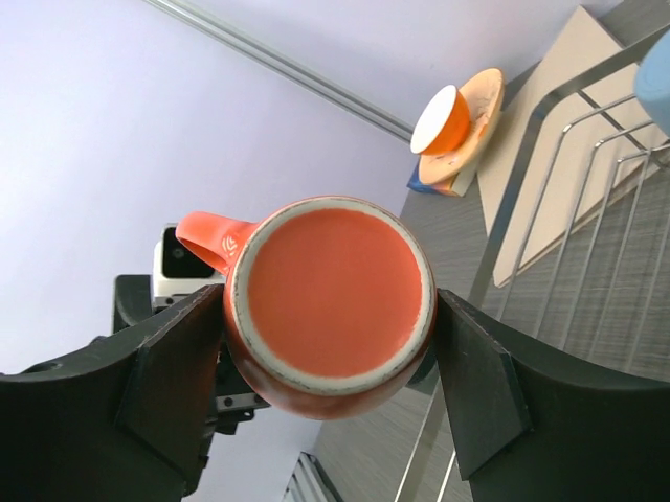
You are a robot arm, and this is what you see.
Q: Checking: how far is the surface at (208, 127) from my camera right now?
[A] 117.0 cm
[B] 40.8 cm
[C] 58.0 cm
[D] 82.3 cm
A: D
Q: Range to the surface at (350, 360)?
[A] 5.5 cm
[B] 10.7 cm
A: B
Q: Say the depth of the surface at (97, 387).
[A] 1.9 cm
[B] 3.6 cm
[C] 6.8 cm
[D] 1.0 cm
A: C
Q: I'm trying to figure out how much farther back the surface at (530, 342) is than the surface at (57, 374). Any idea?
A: 2.5 cm.
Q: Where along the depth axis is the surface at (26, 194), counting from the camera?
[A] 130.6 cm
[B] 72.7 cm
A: B
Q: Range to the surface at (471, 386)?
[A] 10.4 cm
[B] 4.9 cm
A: A
